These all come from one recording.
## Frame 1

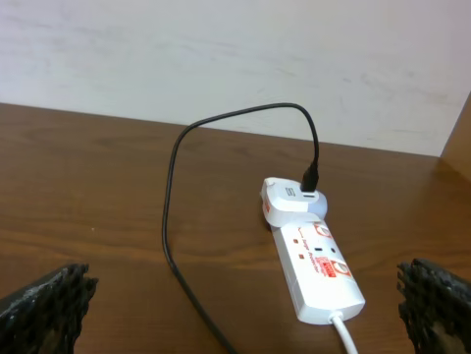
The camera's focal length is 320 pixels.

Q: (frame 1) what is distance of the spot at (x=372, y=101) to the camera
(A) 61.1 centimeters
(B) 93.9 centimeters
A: A
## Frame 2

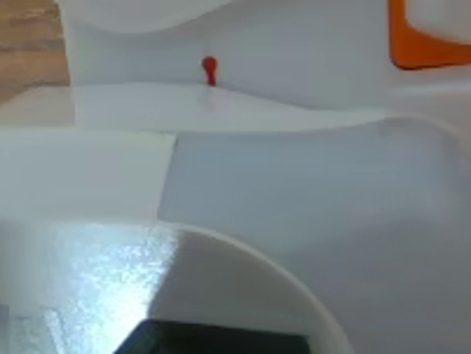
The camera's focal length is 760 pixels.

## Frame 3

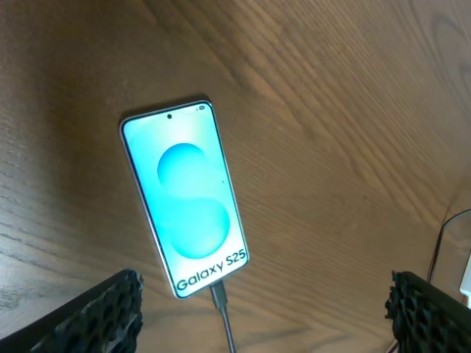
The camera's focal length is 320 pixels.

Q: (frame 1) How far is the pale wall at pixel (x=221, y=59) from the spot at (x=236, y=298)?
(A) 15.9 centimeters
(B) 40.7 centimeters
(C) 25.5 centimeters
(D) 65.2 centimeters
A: B
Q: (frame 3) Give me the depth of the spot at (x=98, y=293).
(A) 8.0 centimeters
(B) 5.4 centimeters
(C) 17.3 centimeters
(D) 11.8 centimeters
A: A
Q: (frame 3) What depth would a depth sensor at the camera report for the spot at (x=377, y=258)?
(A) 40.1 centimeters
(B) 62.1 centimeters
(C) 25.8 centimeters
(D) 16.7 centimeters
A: A
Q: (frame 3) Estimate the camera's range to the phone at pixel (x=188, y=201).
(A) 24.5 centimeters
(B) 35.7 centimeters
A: A
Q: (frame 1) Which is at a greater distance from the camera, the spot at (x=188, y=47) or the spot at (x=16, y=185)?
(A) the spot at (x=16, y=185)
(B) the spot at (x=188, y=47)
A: B
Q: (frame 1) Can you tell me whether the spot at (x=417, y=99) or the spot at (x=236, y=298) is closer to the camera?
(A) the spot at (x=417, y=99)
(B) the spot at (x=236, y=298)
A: B
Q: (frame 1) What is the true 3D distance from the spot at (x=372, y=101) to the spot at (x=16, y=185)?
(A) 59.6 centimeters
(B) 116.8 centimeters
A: A
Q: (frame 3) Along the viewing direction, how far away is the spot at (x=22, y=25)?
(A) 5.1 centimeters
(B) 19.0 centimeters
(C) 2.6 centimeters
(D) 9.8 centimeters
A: B
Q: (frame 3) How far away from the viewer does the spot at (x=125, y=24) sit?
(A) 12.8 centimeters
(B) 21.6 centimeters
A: B
